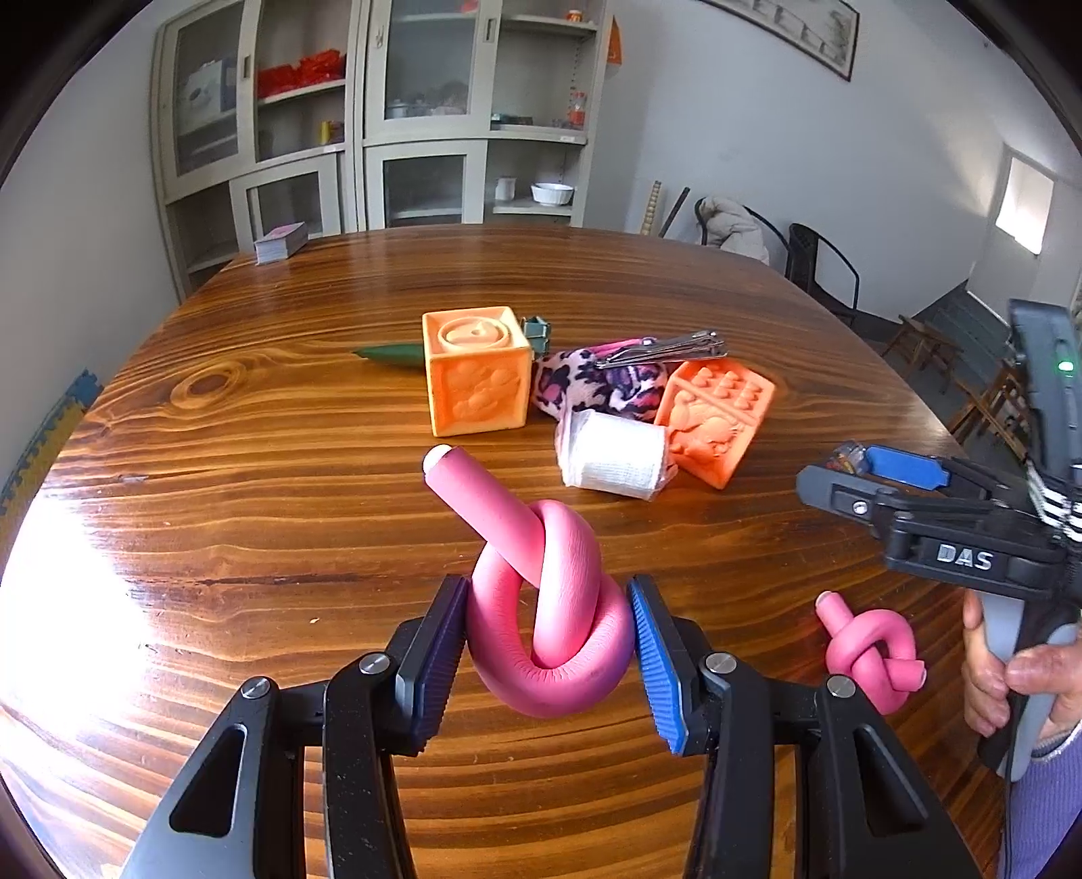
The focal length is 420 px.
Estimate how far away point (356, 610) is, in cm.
15.4
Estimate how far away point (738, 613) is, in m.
0.17
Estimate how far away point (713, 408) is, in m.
0.20
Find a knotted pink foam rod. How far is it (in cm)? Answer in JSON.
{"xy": [542, 544], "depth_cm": 11.2}
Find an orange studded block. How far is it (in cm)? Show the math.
Location: (479, 355)
Edge pixels: (427, 375), (531, 365)
Size in pixels = sqrt((531 - 427)**2 + (375 - 365)**2) = 104 px
Physical size ~ 5.3 cm
Distance = focal length * physical size / size in pixels = 420 * 5.3 / 104 = 21.4 cm
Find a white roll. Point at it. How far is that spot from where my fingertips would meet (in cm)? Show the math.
Where the fingertips would meet: at (546, 585), depth ~ 13.1 cm
White roll: at (602, 453), depth ~ 18.7 cm
Forward = object depth - fingertip depth = 18.7 - 13.1 = 5.6 cm
Right of the fingertips ~ 2.5 cm
Down from the fingertips ~ -4.5 cm
Distance = sqrt(forward**2 + right**2 + down**2) = sqrt(5.6**2 + 2.5**2 + (-4.5)**2) = 7.6 cm
